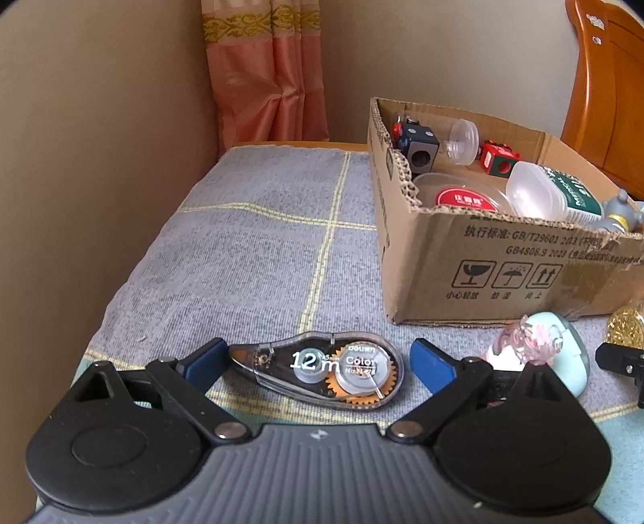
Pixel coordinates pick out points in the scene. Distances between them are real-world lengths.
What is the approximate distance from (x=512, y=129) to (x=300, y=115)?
430 millimetres

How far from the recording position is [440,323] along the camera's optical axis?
0.519 ft

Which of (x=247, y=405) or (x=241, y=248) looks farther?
(x=241, y=248)

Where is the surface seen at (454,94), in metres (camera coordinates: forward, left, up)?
(0.672, -0.379, 0.494)

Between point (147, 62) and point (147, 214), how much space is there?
10.60 inches

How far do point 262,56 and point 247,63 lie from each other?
3.3 centimetres

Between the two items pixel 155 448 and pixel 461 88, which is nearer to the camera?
pixel 155 448

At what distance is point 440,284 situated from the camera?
0.137 m

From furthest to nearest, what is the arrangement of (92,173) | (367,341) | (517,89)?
(517,89) → (92,173) → (367,341)

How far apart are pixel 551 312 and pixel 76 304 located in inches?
20.41

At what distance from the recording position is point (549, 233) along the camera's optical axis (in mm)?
110

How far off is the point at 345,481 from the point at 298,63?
640 millimetres

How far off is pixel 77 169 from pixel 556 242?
1.603 ft

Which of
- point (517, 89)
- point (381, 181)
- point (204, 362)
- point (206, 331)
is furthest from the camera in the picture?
point (517, 89)

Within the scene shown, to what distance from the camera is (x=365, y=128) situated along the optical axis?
0.807 meters

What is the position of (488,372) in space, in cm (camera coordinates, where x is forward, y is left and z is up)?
(8.3, -5.6, -3.3)

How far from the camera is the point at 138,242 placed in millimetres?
447

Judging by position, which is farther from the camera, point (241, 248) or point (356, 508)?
point (241, 248)

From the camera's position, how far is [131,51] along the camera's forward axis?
0.298m

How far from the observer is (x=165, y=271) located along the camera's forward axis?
18.6cm

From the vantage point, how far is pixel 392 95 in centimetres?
72.1

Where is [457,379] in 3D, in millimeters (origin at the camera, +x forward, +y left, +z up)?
(81, -42, -33)

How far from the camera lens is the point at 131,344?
144mm
